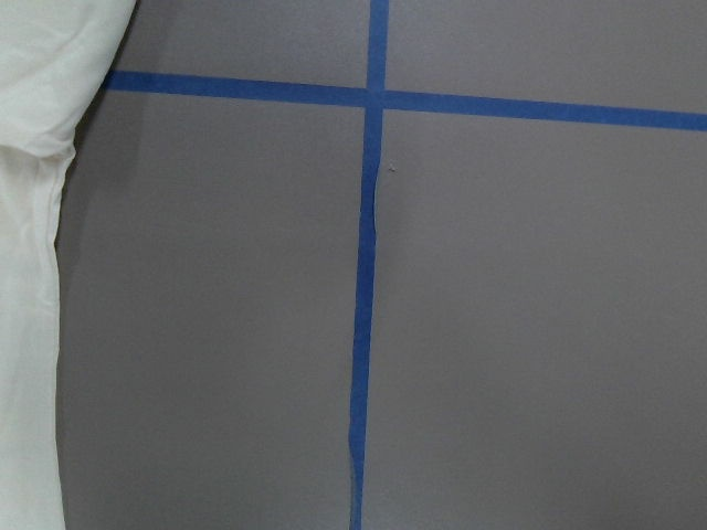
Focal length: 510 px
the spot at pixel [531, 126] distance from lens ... 291 millimetres.
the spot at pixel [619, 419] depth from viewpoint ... 309 millimetres.
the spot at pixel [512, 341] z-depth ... 298 millimetres.
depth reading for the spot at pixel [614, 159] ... 298 millimetres.
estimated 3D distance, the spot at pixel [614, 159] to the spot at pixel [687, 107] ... 55 millimetres.
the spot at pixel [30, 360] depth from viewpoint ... 265 millimetres.
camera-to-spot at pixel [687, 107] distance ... 301 millimetres.
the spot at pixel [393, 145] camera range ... 282 millimetres.
